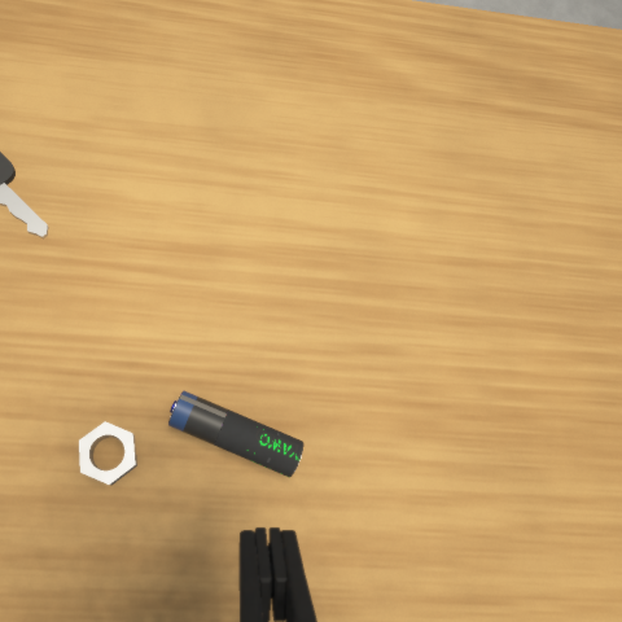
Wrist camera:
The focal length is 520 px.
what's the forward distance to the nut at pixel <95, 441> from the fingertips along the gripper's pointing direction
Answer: 7.2 centimetres.
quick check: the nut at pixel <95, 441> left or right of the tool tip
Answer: Left.
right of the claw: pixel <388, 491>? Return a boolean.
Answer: True
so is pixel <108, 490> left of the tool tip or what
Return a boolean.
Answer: True
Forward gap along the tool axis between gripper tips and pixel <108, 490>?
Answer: 6.9 centimetres.
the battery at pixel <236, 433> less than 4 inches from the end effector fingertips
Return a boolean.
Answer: True
